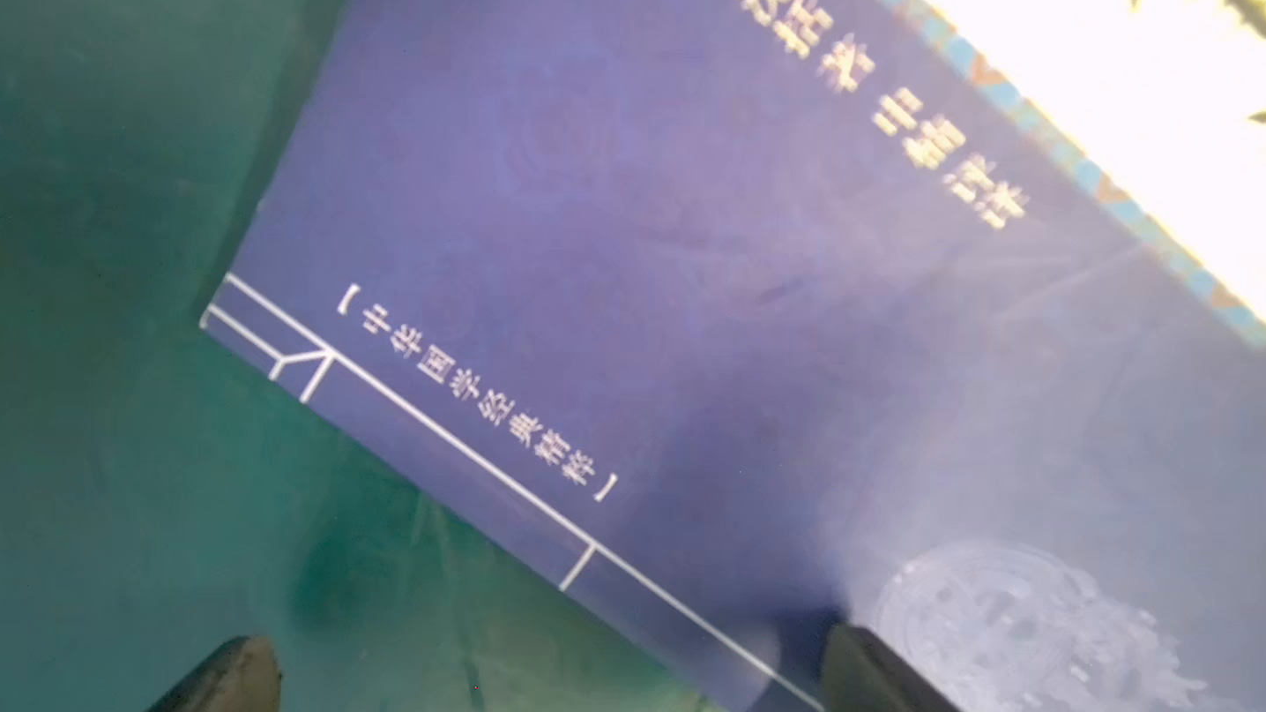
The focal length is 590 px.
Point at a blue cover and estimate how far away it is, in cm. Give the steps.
Location: (795, 379)
Edge pixels: (631, 637), (1005, 116)
Apparent span = √((1005 - 631)² + (637 - 116)²) = 641 px
Physical span ≈ 9.4 cm
Distance = focal length × physical span / apparent span = 590 × 9.4 / 641 = 8.7 cm
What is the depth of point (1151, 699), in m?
0.102
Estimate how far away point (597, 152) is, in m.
0.086
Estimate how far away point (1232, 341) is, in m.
0.089
